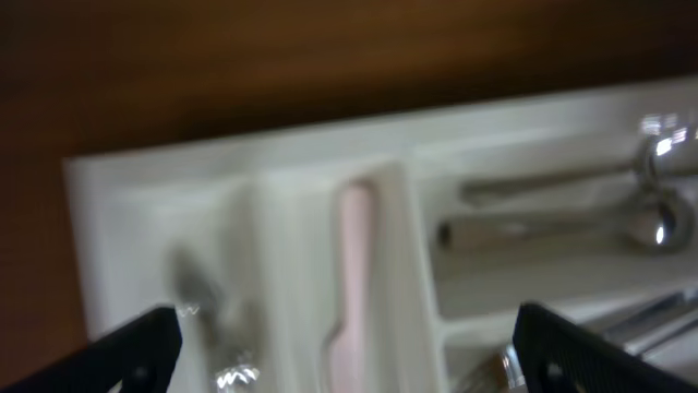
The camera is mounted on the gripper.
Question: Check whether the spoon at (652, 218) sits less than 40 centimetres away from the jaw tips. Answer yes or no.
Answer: yes

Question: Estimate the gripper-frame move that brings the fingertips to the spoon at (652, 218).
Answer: right: 20.2 centimetres; down: 4.3 centimetres; forward: 13.3 centimetres

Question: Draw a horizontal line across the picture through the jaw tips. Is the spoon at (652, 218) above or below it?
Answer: above

